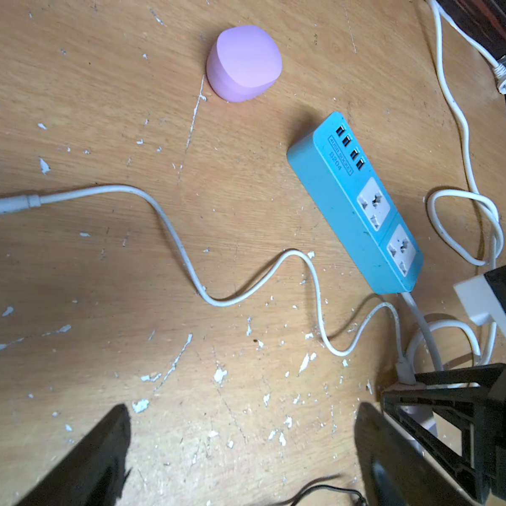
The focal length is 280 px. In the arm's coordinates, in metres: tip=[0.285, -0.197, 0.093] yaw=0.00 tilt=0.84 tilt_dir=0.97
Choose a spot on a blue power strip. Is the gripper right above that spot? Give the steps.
Blue power strip: at (329, 162)
Spot straight below the gripper: (160, 374)
Error right in the picture ≈ 0.116 m
Error up in the picture ≈ 0.141 m
Picture right, in the arm's axes = (cos(yaw), sin(yaw)) = (cos(0.00), sin(0.00)) = (1.000, 0.000)
Picture up, in the arm's axes = (-sin(yaw), cos(yaw)) = (0.000, 1.000)
Move = error right * picture right + error up * picture up = 0.116 * (1.000, 0.000) + 0.141 * (0.000, 1.000) = (0.116, 0.141) m
New position = tip + move = (0.285, -0.197) + (0.116, 0.141) = (0.401, -0.056) m
Distance to move = sqrt(0.116^2 + 0.141^2) = 0.183 m
Lined up (within 0.02 m)? 0.183 >= 0.02, so no
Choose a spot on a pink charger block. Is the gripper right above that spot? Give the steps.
Pink charger block: at (245, 62)
Spot straight below the gripper: (160, 374)
Error right in the picture ≈ 0.043 m
Error up in the picture ≈ 0.195 m
Picture right, in the arm's axes = (cos(yaw), sin(yaw)) = (cos(0.00), sin(0.00)) = (1.000, 0.000)
Picture up, in the arm's axes = (-sin(yaw), cos(yaw)) = (0.000, 1.000)
Move = error right * picture right + error up * picture up = 0.043 * (1.000, 0.000) + 0.195 * (0.000, 1.000) = (0.043, 0.195) m
New position = tip + move = (0.285, -0.197) + (0.043, 0.195) = (0.328, -0.002) m
Distance to move = sqrt(0.043^2 + 0.195^2) = 0.200 m
Lined up (within 0.02 m)? 0.200 >= 0.02, so no
